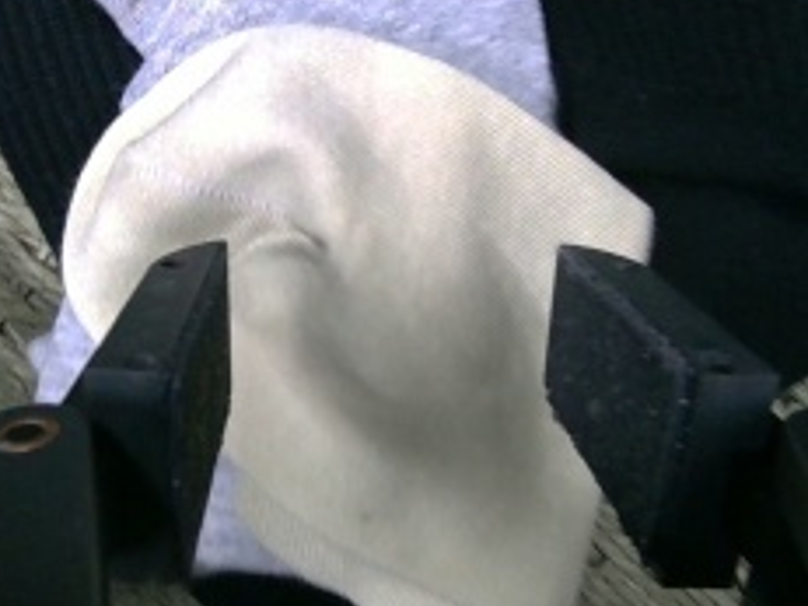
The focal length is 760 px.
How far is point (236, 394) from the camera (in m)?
0.105
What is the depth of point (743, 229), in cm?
13.8
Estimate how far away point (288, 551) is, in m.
0.128
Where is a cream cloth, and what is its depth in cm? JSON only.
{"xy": [393, 197], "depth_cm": 11.7}
